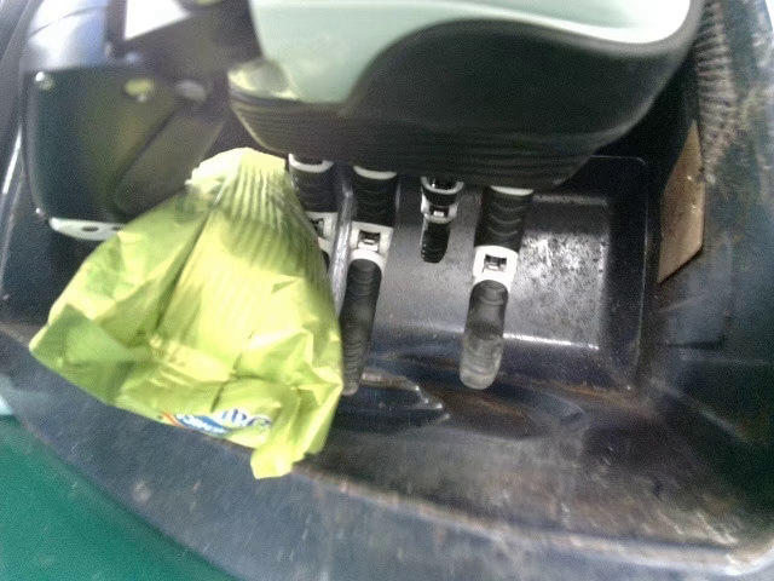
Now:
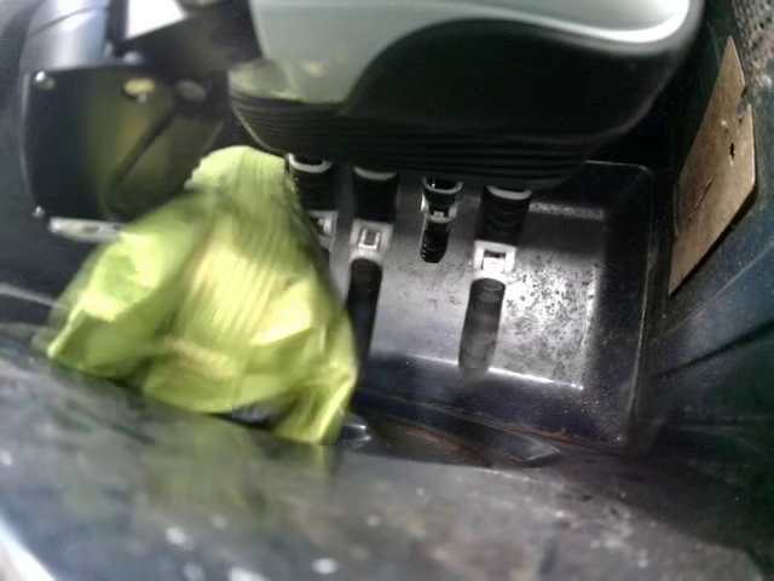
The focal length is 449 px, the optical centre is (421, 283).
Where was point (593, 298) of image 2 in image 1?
[602, 272]
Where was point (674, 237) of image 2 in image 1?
[661, 237]
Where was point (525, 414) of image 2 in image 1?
[553, 372]
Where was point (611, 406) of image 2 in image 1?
[621, 361]
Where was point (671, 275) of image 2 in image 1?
[659, 267]
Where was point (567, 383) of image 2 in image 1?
[586, 344]
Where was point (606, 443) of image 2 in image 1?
[619, 392]
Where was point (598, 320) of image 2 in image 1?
[607, 291]
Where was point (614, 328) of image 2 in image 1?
[621, 298]
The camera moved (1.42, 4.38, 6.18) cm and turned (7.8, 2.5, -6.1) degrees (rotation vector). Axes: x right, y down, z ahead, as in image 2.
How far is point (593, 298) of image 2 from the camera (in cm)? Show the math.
Match in image 1: (602, 272)
Lens distortion: too large to triangulate
Depth by eye ≈ 28.8 cm
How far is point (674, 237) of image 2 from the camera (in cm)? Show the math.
Match in image 1: (661, 237)
Lens distortion: too large to triangulate
Depth by eye ≈ 20.0 cm
